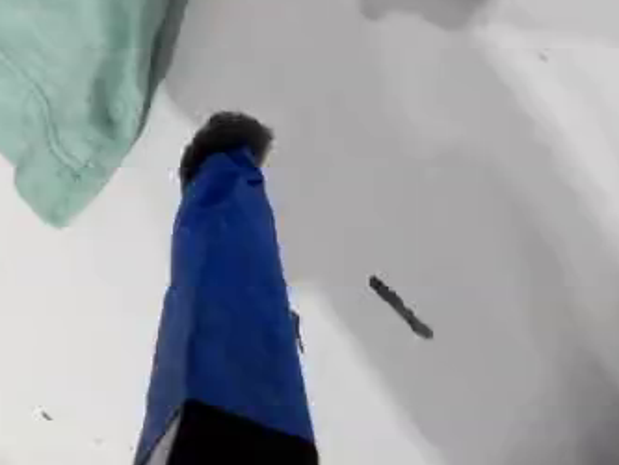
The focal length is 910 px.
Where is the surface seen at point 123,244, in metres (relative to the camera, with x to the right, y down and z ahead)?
(-0.054, 0.004, 0.262)

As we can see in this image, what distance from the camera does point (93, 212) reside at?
0.266 metres

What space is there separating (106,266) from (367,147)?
96 millimetres

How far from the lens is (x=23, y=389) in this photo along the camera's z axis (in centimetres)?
30.2

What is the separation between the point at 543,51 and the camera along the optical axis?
191mm

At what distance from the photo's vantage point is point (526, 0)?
0.623 feet

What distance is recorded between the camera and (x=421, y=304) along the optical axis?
0.220 m

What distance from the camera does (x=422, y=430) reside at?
0.749 ft

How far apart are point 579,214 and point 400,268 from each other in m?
0.042

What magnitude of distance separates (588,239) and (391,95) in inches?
2.02

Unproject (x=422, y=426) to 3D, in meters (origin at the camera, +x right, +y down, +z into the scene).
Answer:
(0.027, 0.047, 0.228)

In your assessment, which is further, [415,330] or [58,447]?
[58,447]

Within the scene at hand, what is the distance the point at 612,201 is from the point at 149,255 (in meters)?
0.124

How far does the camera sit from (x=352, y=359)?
234mm

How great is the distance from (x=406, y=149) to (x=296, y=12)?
0.137 ft

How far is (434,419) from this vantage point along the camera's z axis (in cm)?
22.6

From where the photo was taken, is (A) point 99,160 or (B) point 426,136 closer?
(B) point 426,136

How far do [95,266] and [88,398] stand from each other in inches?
1.82

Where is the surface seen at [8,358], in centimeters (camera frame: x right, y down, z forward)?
(-10.3, 4.3, 30.2)

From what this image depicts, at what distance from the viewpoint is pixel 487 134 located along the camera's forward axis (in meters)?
0.201
